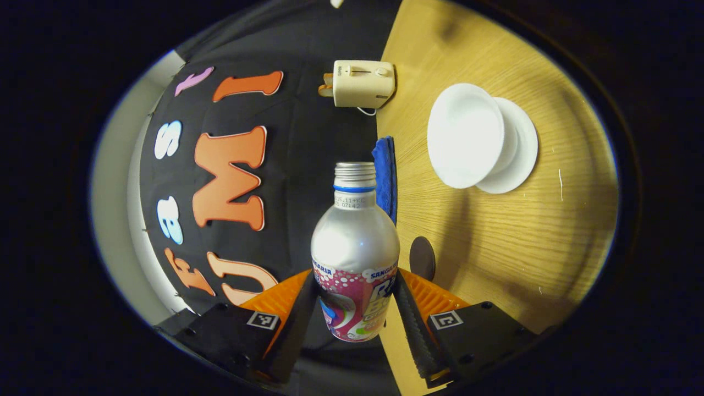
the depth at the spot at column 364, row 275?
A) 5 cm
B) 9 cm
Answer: B
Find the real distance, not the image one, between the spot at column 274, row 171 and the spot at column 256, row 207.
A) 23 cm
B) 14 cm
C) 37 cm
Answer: B
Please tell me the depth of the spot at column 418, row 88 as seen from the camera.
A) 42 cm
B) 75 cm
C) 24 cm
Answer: C
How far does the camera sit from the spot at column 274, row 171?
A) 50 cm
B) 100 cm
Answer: A
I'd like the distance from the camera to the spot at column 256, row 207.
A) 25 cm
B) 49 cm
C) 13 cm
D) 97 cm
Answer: B
